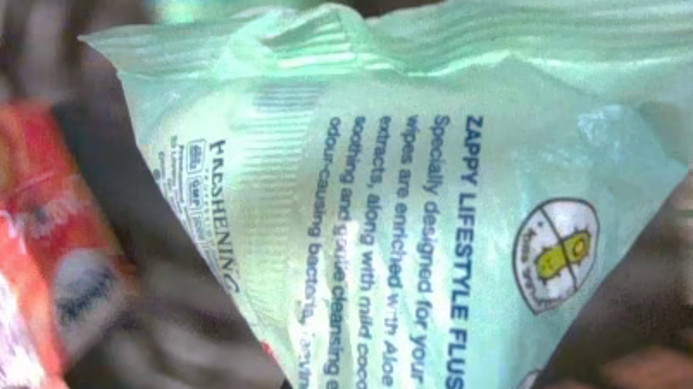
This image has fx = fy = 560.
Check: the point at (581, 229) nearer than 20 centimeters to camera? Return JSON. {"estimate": true}
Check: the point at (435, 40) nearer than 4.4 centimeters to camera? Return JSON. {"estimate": false}
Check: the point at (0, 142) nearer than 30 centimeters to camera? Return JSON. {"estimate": true}
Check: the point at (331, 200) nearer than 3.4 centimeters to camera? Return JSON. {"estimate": false}
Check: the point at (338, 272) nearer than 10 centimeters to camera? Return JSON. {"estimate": true}
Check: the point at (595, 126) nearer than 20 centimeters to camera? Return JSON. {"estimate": true}
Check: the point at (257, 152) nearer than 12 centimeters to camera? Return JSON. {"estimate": true}
